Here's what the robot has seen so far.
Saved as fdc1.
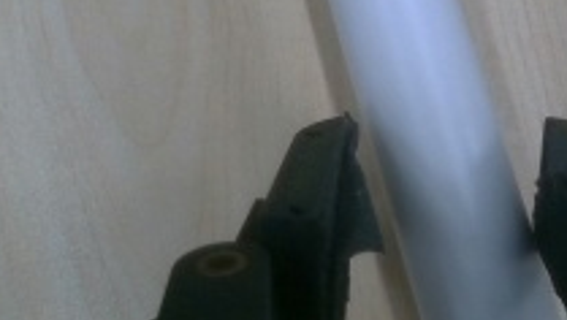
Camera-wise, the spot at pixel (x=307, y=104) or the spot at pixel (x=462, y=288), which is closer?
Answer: the spot at pixel (x=462, y=288)
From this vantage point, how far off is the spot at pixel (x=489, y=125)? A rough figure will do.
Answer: 3 inches
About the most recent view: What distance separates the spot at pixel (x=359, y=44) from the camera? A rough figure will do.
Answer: 4 inches
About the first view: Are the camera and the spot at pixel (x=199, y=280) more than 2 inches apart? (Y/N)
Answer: Y
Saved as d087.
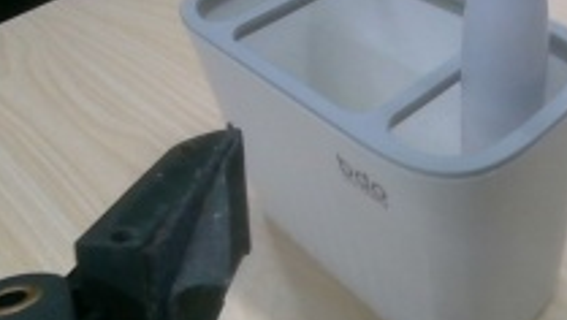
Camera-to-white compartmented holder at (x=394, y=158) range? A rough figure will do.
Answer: 6 inches
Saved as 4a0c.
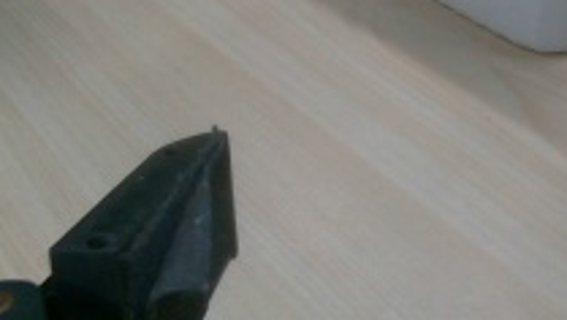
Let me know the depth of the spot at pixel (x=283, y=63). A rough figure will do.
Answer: 10 inches
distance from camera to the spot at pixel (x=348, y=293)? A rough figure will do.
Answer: 7 inches
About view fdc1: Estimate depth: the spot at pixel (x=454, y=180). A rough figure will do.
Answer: 3 inches
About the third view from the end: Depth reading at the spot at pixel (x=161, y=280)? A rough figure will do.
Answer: 5 inches
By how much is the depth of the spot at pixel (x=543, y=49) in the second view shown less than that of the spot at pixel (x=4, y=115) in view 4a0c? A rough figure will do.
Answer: 5 inches
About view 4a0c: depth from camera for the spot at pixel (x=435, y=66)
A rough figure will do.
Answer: 10 inches
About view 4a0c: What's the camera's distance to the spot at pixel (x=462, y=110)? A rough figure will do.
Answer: 9 inches
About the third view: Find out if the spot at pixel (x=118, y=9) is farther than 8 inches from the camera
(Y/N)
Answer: Y
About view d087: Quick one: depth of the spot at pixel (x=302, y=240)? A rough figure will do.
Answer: 10 inches
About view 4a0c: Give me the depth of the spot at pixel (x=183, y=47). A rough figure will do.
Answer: 11 inches
